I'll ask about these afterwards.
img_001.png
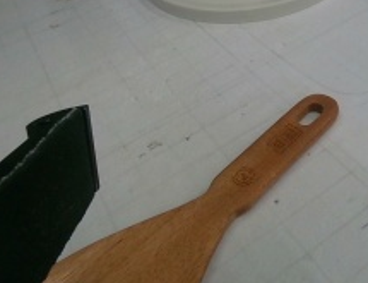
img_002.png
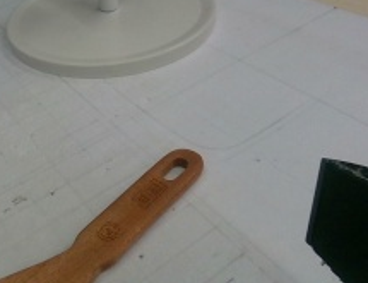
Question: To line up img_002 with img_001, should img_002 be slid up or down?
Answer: Up

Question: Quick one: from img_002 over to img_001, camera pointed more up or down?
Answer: Down

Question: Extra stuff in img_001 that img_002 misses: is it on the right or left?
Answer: Left

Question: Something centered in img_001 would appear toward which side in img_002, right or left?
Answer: Left

